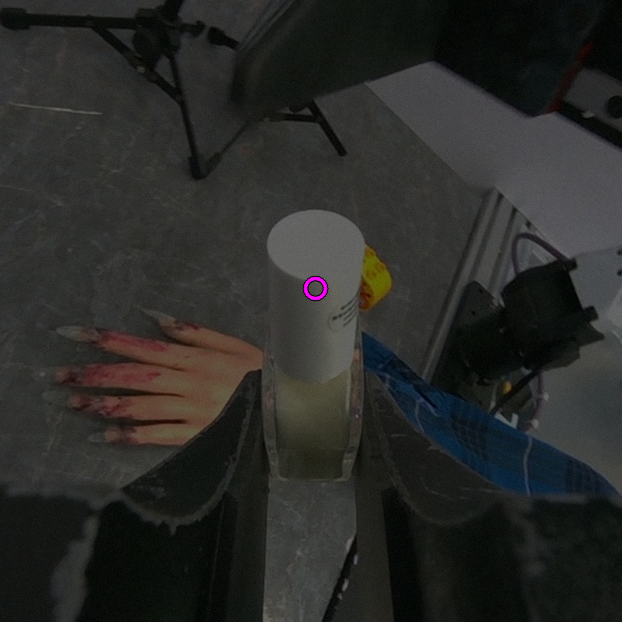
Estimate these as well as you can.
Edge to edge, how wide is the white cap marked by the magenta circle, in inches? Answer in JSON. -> {"result_in": 0.5}
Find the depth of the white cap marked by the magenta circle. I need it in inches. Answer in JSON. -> {"result_in": 3.4}
